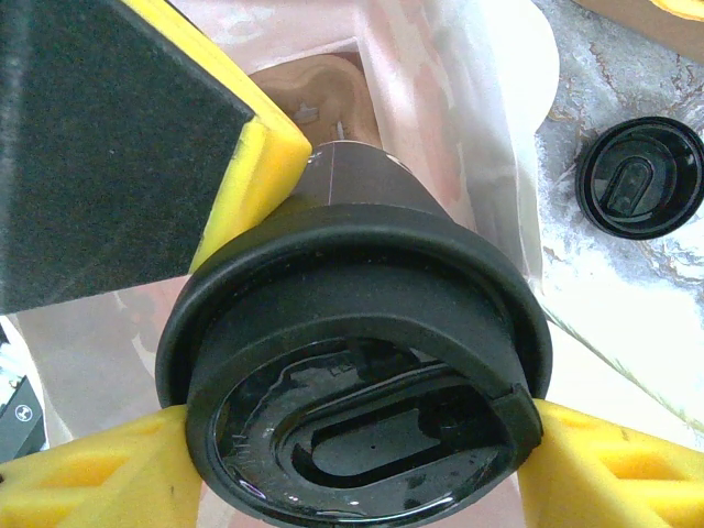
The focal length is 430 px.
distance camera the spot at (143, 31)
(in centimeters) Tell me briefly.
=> I'd estimate 5.6 cm.
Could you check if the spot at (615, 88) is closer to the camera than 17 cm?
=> no
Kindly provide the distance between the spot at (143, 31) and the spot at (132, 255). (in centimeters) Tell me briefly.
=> Looks like 3.9 cm.
